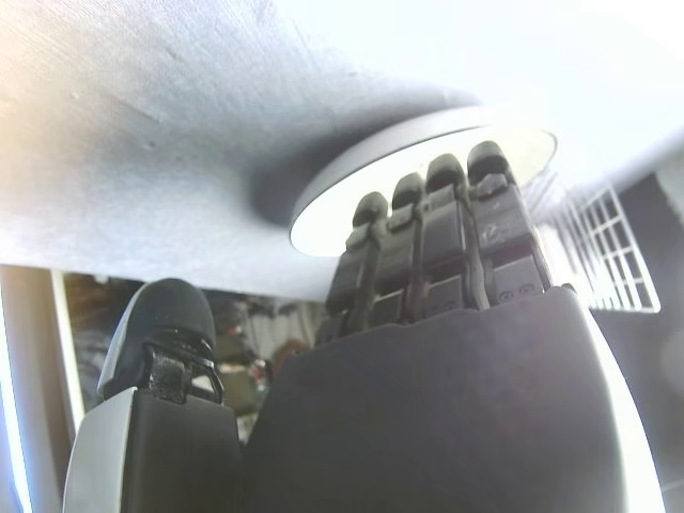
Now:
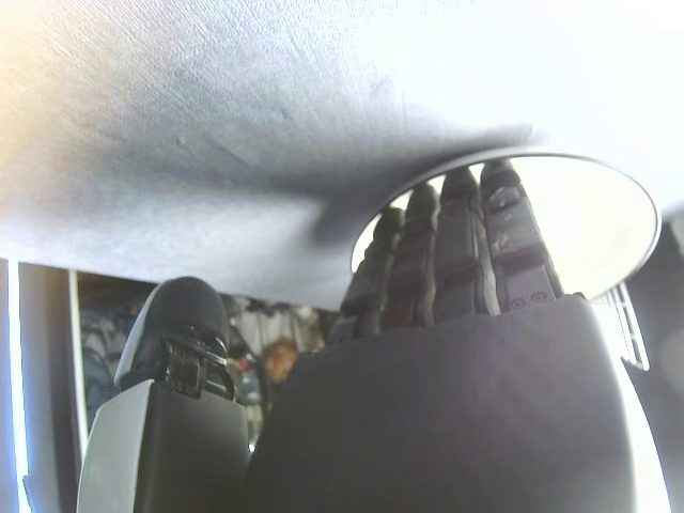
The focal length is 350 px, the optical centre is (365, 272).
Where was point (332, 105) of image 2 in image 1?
[220, 39]
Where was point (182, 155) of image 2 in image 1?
[83, 115]
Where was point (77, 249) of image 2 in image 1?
[23, 241]
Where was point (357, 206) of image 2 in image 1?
[301, 170]
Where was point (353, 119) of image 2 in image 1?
[250, 55]
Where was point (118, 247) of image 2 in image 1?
[64, 236]
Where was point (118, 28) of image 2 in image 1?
out of view
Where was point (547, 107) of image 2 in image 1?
[461, 28]
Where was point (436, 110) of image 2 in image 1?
[338, 39]
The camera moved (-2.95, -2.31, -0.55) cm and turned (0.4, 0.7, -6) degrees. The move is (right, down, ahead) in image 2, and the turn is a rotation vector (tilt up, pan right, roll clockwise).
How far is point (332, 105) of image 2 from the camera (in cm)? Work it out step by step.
Same point in image 1: (220, 39)
Lens distortion: small
Without the rotation = (220, 39) rotated by (-0.4, -0.7, 6) degrees = (241, 27)
Disparity in x = 241 - 332 = -91 px
Pixels from centre = 241 - 365 = -124 px
Depth = (focal length * move right - pixels from centre * move ahead) / disparity = (350 * (-2.95) - (-124) * (-0.55)) / (-91) = (-1032.5 - 68.2) / (-91) = -1100.7 / (-91) = 12.1 cm
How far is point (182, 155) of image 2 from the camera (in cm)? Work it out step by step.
Same point in image 1: (83, 115)
Lens distortion: small
Without the rotation = (83, 115) rotated by (-0.4, -0.7, 6) degrees = (95, 87)
Disparity in x = 95 - 182 = -87 px
Pixels from centre = 95 - 365 = -270 px
Depth = (focal length * move right - pixels from centre * move ahead) / disparity = (350 * (-2.95) - (-270) * (-0.55)) / (-87) = (-1032.5 - 148.5) / (-87) = -1181 / (-87) = 13.6 cm
